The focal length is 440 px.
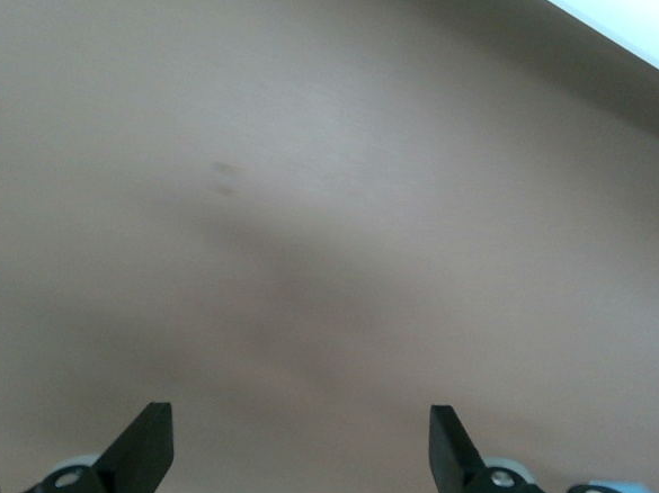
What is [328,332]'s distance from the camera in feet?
1.435

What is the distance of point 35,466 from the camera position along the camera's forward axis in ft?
1.469

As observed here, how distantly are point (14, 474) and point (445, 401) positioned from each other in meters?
0.454

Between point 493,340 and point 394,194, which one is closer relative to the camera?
point 394,194

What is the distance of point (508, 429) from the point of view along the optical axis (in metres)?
0.465

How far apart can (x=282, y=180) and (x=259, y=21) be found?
14.1cm

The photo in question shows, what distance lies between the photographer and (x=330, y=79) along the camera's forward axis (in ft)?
1.299

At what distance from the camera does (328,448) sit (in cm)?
45.9

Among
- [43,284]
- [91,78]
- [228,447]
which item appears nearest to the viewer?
[91,78]

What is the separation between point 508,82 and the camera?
15.94 inches

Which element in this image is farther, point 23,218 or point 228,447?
point 228,447

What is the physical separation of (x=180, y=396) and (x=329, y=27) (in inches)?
15.12

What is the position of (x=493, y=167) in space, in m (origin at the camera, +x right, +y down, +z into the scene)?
(0.157, -0.076, 0.416)

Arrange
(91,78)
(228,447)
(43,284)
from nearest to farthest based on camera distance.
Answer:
(91,78), (43,284), (228,447)

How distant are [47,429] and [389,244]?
394mm

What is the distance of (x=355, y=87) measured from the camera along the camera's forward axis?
0.398m

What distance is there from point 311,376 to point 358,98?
27.6 cm

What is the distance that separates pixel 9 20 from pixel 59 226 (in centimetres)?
18.1

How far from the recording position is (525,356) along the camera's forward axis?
1.482 feet

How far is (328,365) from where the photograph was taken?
0.443m

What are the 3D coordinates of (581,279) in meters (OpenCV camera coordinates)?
(0.256, 0.034, 0.440)

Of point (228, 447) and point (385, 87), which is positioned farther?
point (228, 447)

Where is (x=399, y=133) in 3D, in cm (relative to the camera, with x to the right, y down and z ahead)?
(6.5, -10.6, 40.7)
